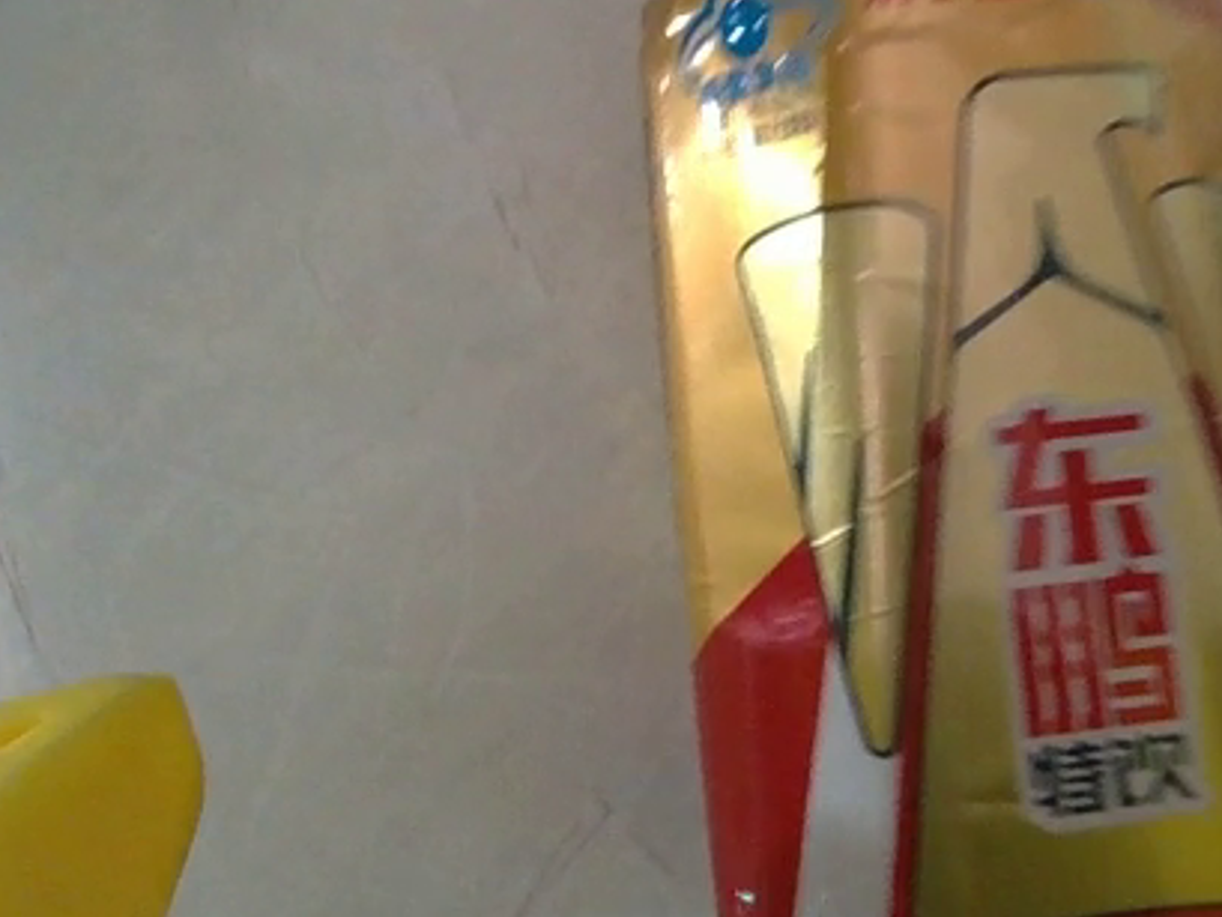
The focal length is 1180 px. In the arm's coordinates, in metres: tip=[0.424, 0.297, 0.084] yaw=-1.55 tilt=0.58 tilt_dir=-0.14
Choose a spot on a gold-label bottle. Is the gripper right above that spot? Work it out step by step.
Gold-label bottle: at (1014, 560)
Spot straight below the gripper: (769, 715)
Error right in the picture ~ 0.019 m
Error up in the picture ~ 0.014 m
Picture right, in the arm's axes = (cos(yaw), sin(yaw)) = (cos(-1.55), sin(-1.55)) = (0.021, -1.000)
Picture up, in the arm's axes = (-sin(yaw), cos(yaw)) = (1.000, 0.021)
Move = error right * picture right + error up * picture up = 0.019 * (0.021, -1.000) + 0.014 * (1.000, 0.021) = (0.014, -0.019) m
New position = tip + move = (0.424, 0.297) + (0.014, -0.019) = (0.438, 0.278) m
Distance to move = sqrt(0.014**2 + (-0.019)**2) = 0.024 m
Lined up (within 0.02 m)? 0.024 >= 0.02, so no
